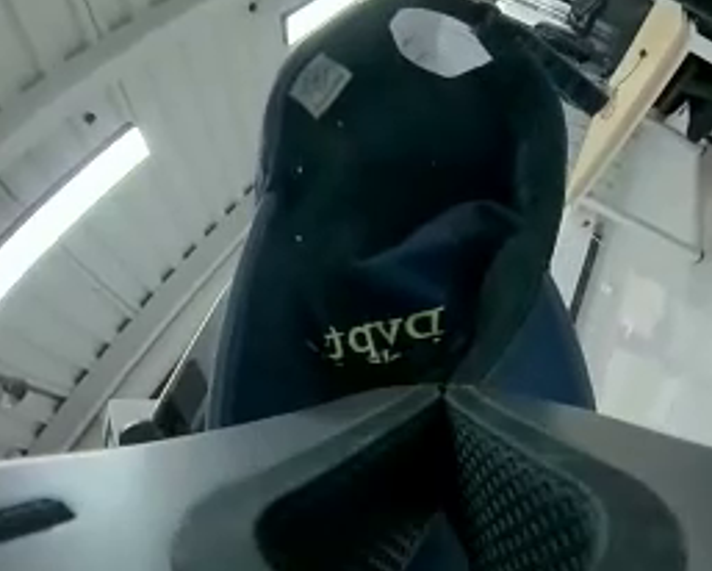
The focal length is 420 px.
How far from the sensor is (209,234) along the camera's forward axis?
3430 millimetres

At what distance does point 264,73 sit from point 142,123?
100.5 cm

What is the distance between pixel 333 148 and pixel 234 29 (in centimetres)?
266.9

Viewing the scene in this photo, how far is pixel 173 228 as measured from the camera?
3.004m

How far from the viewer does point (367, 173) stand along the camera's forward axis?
19.5 centimetres

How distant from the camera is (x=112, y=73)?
1.696 metres

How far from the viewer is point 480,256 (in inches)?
7.39

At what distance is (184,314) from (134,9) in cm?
227.1

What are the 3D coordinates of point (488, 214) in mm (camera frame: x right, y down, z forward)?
(62, -32, 187)

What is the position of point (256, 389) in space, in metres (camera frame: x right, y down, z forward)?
(-0.042, 0.044, 0.182)

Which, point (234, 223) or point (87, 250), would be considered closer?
point (87, 250)

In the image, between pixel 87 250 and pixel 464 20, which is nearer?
pixel 464 20

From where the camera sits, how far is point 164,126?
2.350m

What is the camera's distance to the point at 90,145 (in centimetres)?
199.4

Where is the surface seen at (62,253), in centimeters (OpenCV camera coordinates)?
(-167.2, -11.5, 225.0)

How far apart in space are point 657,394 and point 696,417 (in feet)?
1.087

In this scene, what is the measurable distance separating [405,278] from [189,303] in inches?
137.38

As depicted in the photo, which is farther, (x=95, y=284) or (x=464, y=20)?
(x=95, y=284)

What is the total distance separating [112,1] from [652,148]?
3279 millimetres

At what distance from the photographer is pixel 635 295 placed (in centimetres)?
221.7

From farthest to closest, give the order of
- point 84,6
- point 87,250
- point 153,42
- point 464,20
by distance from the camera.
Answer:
point 87,250 > point 153,42 > point 84,6 > point 464,20

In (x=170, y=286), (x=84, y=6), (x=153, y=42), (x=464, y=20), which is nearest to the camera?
(x=464, y=20)

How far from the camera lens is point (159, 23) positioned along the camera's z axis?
173.4 centimetres
